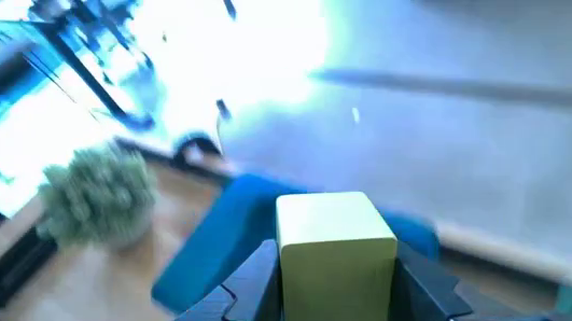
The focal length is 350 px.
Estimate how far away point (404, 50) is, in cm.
204.6
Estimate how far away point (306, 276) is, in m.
0.089
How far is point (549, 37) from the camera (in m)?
1.803
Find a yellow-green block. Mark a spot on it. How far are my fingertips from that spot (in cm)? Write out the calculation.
Where the fingertips would meet: pixel (329, 254), depth: about 10.9 cm
Yellow-green block: pixel (336, 237), depth: about 8.8 cm
Ahead = object depth - fingertip depth = 8.8 - 10.9 = -2.1 cm
Right of the fingertips: about 0.0 cm
Down from the fingertips: about -0.8 cm
Straight-line distance = sqrt(ahead^2 + right^2 + down^2) = sqrt((-2.1)^2 + 0.0^2 + (-0.8)^2) = 2.2 cm
